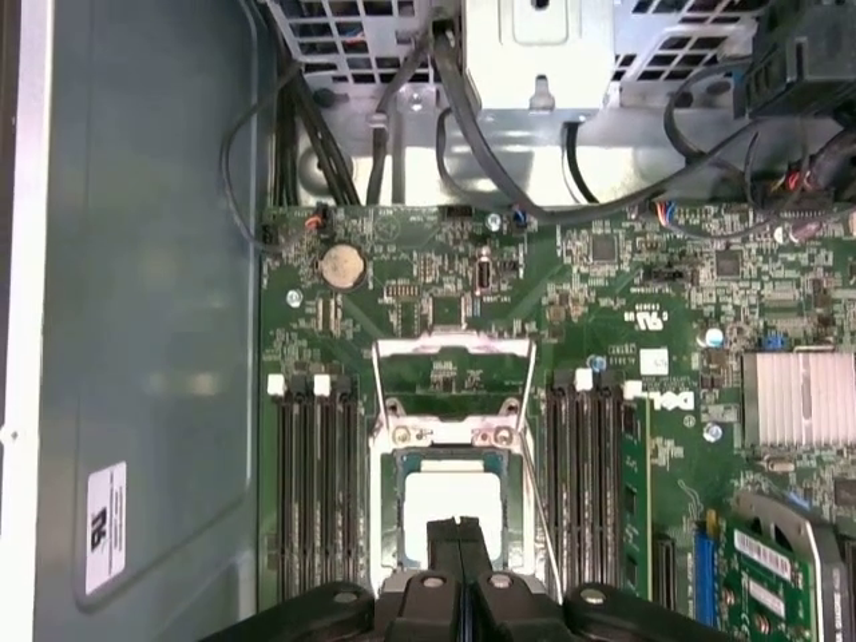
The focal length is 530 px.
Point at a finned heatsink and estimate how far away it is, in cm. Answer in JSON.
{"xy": [797, 393], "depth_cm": 23.3}
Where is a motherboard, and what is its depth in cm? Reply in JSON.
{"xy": [619, 391], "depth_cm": 23.7}
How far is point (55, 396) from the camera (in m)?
0.112
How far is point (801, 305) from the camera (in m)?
0.245
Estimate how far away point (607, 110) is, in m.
0.267
